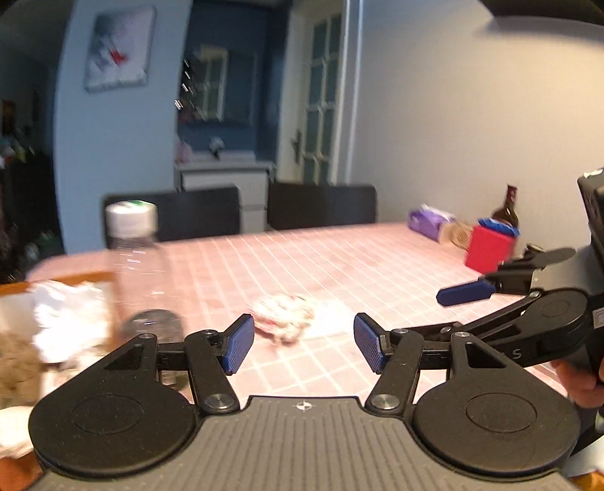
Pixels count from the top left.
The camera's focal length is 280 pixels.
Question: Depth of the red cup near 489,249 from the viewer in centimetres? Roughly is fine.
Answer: 66

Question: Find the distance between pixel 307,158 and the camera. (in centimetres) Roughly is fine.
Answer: 199

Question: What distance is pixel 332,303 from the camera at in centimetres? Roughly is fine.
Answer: 51

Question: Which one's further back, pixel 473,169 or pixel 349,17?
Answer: pixel 349,17

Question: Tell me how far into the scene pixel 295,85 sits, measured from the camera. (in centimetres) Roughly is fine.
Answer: 191

